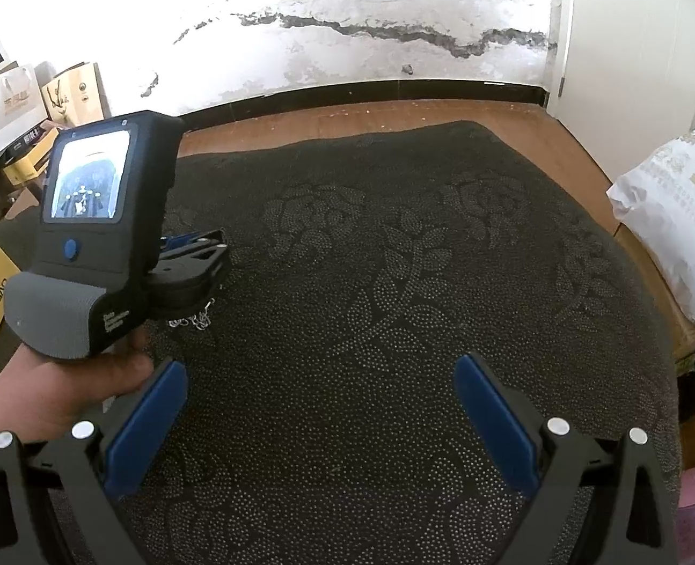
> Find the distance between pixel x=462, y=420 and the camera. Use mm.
173 millimetres, roughly.
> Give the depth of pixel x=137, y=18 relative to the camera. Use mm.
Approximately 850 millimetres.
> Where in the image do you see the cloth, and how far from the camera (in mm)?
x=428, y=291, 230 millimetres
